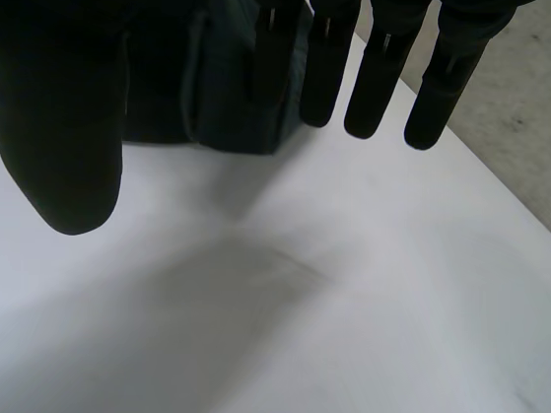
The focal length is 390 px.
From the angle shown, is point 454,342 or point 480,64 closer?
point 454,342

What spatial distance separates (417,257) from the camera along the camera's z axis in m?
0.339

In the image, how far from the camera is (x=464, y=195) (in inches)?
19.30

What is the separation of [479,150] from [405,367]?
49.5cm

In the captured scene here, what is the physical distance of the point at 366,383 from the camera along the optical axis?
228 millimetres

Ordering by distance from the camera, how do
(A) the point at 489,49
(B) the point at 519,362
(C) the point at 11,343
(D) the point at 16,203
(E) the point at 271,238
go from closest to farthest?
(C) the point at 11,343 → (D) the point at 16,203 → (E) the point at 271,238 → (B) the point at 519,362 → (A) the point at 489,49

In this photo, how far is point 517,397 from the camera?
29.1cm

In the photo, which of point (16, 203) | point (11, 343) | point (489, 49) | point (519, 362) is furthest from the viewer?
point (489, 49)

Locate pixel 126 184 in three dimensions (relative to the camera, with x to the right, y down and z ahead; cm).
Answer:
(-8.8, -1.3, 22.9)

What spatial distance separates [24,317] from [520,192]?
26.23 inches

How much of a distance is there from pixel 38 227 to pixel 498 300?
0.379 m

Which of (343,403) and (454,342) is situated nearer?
(343,403)

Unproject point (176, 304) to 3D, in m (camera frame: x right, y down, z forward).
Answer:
(-0.051, 0.050, 0.199)

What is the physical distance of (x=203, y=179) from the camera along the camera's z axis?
264 mm

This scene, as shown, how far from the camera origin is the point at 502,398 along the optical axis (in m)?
0.281

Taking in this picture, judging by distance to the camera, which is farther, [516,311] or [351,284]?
[516,311]

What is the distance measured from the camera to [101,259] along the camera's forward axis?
19.3cm

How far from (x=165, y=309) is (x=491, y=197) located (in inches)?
19.78

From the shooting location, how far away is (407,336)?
271 mm

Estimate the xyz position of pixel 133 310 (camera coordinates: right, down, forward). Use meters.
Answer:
(-0.069, 0.050, 0.186)

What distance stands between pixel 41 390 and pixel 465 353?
27.6 centimetres

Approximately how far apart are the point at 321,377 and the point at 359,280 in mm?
85

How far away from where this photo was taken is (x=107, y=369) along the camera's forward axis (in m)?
0.166
